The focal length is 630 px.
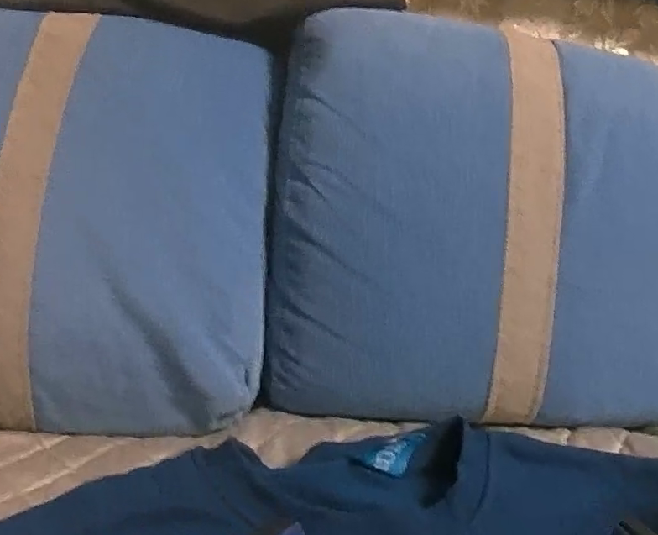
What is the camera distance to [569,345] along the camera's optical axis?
0.438 meters

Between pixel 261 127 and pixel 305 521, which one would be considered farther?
pixel 261 127

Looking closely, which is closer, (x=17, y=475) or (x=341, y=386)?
(x=17, y=475)

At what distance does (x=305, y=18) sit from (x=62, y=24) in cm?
18.8

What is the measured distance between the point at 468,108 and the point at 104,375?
31.6cm

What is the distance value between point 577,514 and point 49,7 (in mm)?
528

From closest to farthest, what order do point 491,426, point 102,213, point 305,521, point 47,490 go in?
point 305,521 < point 47,490 < point 102,213 < point 491,426

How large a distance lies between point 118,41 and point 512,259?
0.334m

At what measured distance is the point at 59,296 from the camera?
15.41 inches

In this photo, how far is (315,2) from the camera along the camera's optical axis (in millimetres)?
465

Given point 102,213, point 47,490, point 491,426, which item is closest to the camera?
point 47,490

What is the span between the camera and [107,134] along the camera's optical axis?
410mm

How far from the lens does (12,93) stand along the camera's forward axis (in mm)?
396

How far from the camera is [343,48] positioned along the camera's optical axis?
1.464 feet

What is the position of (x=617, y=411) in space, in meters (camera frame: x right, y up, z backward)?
(0.228, -0.110, -0.448)

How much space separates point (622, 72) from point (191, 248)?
1.210 ft

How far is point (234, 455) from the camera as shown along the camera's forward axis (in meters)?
0.340

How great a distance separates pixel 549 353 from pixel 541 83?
21.1 cm

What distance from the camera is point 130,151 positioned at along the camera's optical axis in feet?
1.355

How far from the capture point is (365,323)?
431 millimetres

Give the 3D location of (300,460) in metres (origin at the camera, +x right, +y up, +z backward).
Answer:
(-0.019, -0.116, -0.368)

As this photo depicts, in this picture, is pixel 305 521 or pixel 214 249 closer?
pixel 305 521

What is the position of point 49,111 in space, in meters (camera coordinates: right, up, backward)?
(-0.199, 0.116, -0.401)
